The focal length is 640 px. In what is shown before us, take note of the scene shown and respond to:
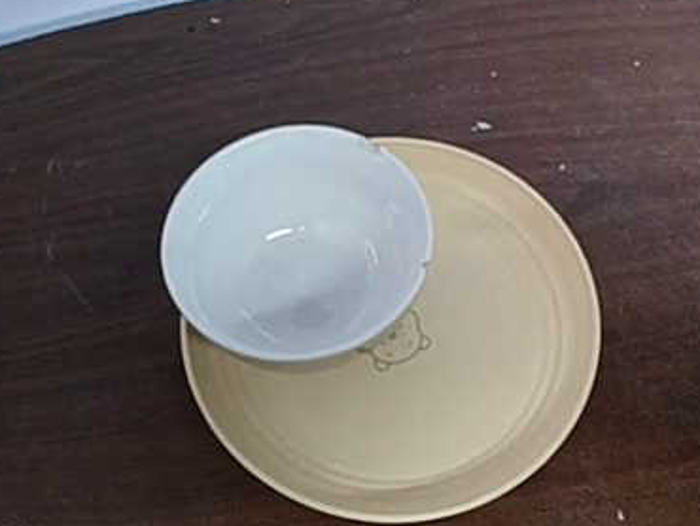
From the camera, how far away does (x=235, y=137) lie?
384 mm

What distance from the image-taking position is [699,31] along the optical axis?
0.430 meters

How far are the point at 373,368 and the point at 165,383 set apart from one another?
104 millimetres

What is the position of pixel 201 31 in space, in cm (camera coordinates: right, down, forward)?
(-10.7, -17.1, 43.7)

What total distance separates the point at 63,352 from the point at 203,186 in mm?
124

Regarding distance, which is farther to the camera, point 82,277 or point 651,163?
point 651,163

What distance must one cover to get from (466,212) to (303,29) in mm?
193

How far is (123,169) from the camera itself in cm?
37.5

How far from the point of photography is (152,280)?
0.336m

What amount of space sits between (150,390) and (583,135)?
296 mm

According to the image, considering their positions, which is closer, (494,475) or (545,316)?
(494,475)

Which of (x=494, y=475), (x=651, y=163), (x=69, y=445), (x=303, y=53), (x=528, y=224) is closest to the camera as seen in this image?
(x=494, y=475)

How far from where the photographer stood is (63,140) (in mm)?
390

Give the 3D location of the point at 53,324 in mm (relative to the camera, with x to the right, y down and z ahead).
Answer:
(-163, 35, 324)

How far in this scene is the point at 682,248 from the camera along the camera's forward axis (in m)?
0.336

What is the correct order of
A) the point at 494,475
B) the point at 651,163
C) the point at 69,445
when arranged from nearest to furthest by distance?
the point at 494,475
the point at 69,445
the point at 651,163

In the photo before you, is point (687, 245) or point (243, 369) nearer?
point (243, 369)

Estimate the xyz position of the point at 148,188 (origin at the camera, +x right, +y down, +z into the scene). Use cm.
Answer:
(-12.1, -4.5, 36.7)

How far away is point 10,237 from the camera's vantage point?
353 mm

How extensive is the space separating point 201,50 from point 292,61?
6.9 centimetres

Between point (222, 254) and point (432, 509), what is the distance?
0.149 metres

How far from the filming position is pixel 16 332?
0.321 metres

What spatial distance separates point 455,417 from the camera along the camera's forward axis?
0.951ft
